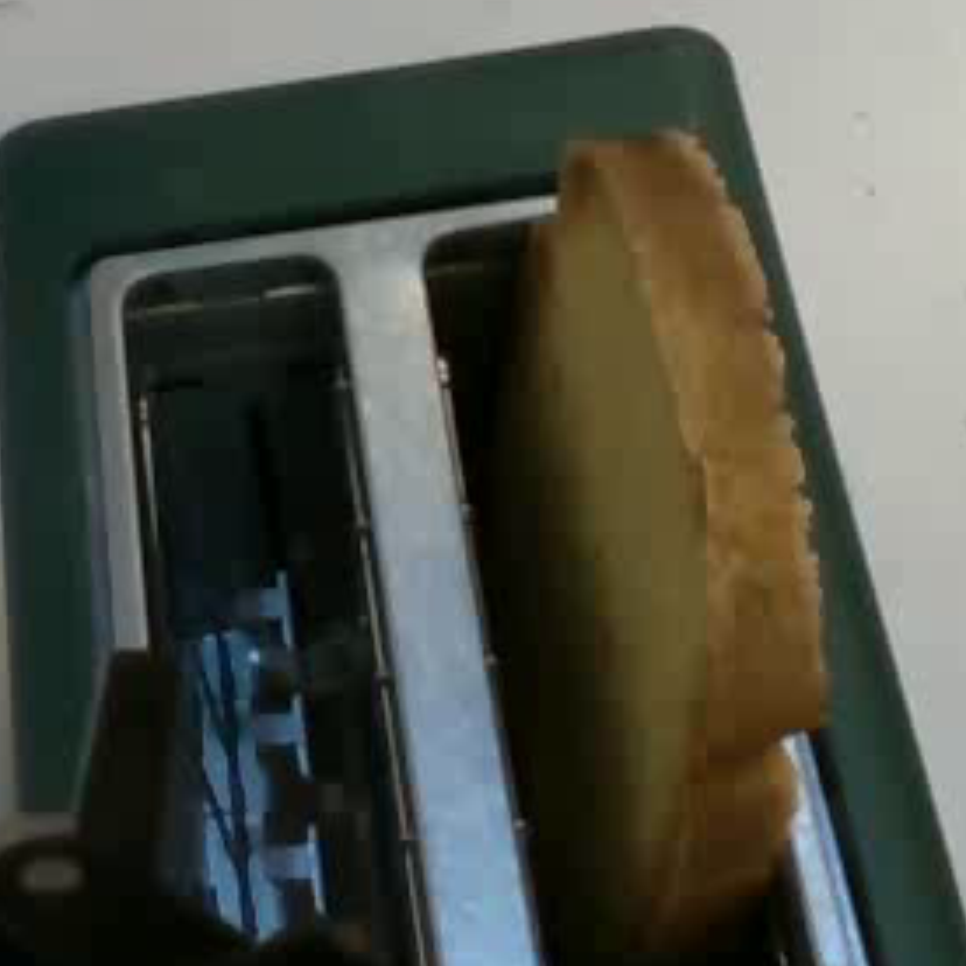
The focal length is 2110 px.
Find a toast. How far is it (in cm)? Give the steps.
Location: (663, 509)
Edge pixels: (598, 141), (699, 946)
Apparent size = √((699 - 598)² + (946 - 141)²) = 811 px
True size ≈ 11.0 cm
Distance = focal length · true size / apparent size = 2110 · 11.0 / 811 = 28.6 cm
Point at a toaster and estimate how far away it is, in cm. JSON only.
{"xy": [299, 162], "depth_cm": 34.0}
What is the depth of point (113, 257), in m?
0.338
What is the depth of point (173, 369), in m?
0.356
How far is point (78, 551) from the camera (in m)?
0.313
